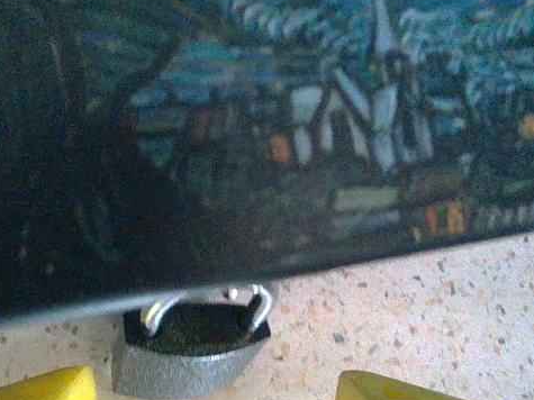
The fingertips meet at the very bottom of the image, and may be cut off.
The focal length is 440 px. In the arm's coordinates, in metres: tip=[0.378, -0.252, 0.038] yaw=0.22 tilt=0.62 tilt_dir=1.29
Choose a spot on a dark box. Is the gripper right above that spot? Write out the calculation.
Dark box: at (186, 133)
Going straight down, the gripper lands at: (210, 389)
Error right in the picture ≈ -0.020 m
Error up in the picture ≈ 0.040 m
Picture right, in the arm's axes = (cos(yaw), sin(yaw)) = (cos(0.22), sin(0.22)) = (0.976, 0.218)
Picture up, in the arm's axes = (-sin(yaw), cos(yaw)) = (-0.218, 0.976)
Move = error right × picture right + error up × picture up = -0.020 × (0.976, 0.218) + 0.040 × (-0.218, 0.976) = (-0.028, 0.035) m
Target = tip + move = (0.378, -0.252) + (-0.028, 0.035) = (0.350, -0.217) m
Distance to move = √((-0.028)² + 0.035²) = 0.045 m
Lined up (within 0.02 m)? 0.045 ≥ 0.02, so no
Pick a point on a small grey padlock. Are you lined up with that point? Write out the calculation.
Small grey padlock: at (190, 356)
Going straight down, the gripper lands at: (210, 389)
Error right in the picture ≈ -0.007 m
Error up in the picture ≈ 0.010 m
Picture right, in the arm's axes = (cos(yaw), sin(yaw)) = (cos(0.22), sin(0.22)) = (0.976, 0.218)
Picture up, in the arm's axes = (-sin(yaw), cos(yaw)) = (-0.218, 0.976)
Move = error right × picture right + error up × picture up = -0.007 × (0.976, 0.218) + 0.010 × (-0.218, 0.976) = (-0.009, 0.008) m
Target = tip + move = (0.378, -0.252) + (-0.009, 0.008) = (0.369, -0.244) m
Distance to move = √((-0.009)² + 0.008²) = 0.012 m
Lined up (within 0.02 m)? 0.012 < 0.02, so yes
